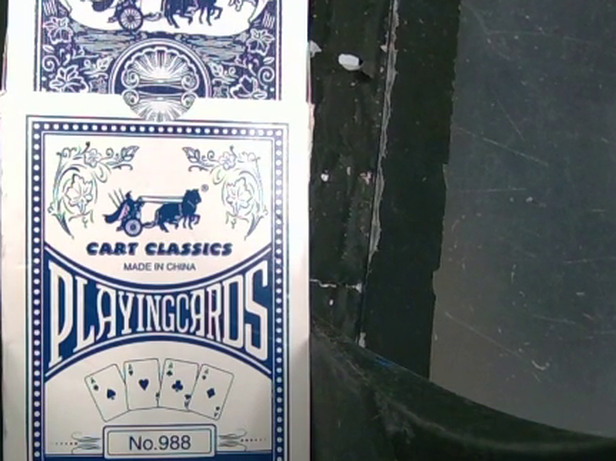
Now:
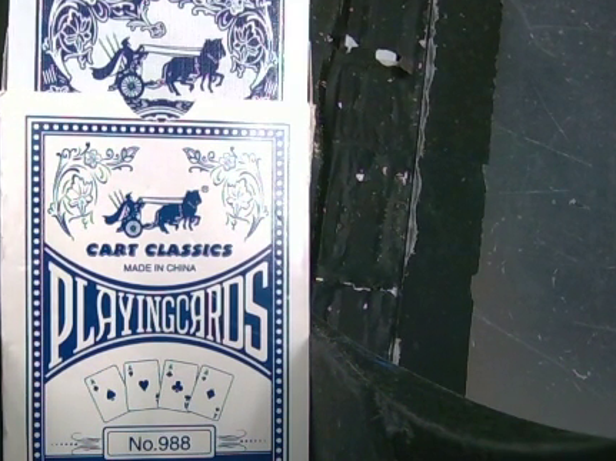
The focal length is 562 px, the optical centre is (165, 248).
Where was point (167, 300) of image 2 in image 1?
moved
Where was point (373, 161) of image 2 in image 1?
[338, 162]
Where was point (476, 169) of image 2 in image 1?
[437, 168]
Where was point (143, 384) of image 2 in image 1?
moved
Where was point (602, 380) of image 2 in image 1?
[560, 370]
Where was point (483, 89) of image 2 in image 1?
[443, 91]
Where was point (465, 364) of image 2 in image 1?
[428, 357]
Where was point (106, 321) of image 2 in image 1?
moved
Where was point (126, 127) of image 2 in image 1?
moved
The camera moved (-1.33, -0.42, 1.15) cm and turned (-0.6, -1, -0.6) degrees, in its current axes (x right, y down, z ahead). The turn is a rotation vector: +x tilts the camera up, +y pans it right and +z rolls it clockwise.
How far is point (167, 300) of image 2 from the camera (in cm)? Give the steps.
In image 1: it moved, so can't triangulate
Estimated depth ≈ 11.3 cm
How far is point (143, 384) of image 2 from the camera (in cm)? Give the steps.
In image 1: it moved, so can't triangulate
Estimated depth ≈ 11.2 cm
